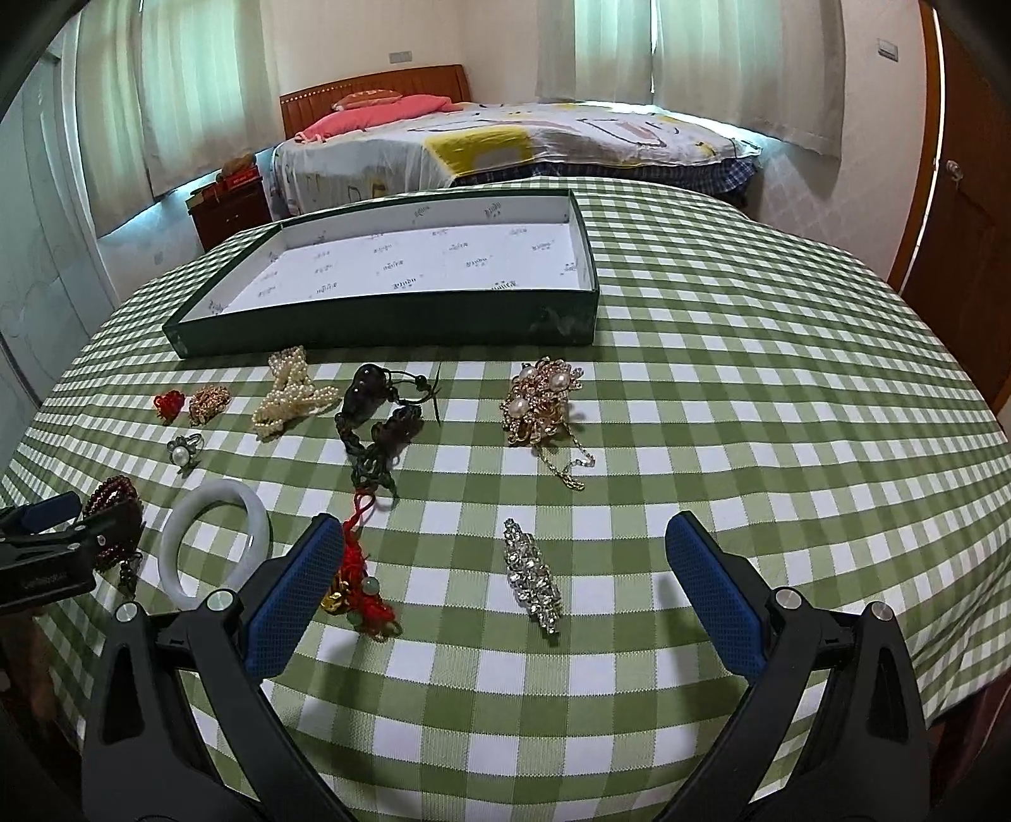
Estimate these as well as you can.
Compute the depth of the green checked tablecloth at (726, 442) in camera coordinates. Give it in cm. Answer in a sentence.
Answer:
The distance between the lens and the green checked tablecloth at (726, 442) is 16.2 centimeters.
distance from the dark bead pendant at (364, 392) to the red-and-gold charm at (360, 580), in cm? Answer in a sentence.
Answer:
The 3D distance between the dark bead pendant at (364, 392) and the red-and-gold charm at (360, 580) comes to 9.6 centimeters.
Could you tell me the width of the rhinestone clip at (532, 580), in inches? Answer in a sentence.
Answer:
For the rhinestone clip at (532, 580), the width is 0.6 inches.
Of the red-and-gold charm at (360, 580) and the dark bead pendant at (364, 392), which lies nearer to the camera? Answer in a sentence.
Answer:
The nearer to the camera, of the red-and-gold charm at (360, 580) and the dark bead pendant at (364, 392), is the red-and-gold charm.
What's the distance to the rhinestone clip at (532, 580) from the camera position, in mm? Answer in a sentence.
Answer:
Along the camera's viewing axis, the rhinestone clip at (532, 580) is 123 millimeters out.
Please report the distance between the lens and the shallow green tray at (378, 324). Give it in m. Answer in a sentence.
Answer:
Seen from the camera, the shallow green tray at (378, 324) lies at a depth of 0.212 meters.
